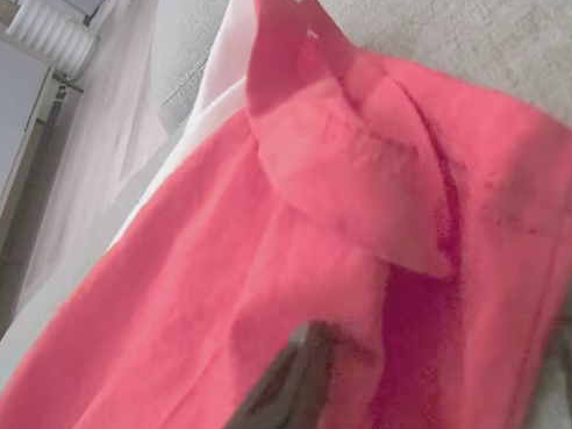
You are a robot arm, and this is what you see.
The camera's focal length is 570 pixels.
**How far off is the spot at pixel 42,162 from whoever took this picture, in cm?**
The spot at pixel 42,162 sits about 314.1 cm away.

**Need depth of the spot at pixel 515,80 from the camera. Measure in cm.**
11.6 cm or so.

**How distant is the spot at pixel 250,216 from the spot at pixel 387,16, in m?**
That's roughly 0.073 m.

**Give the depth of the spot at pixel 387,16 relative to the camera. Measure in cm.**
Roughly 17.4 cm from the viewpoint.

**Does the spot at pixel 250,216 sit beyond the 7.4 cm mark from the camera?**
yep

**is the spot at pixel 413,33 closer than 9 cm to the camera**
nope

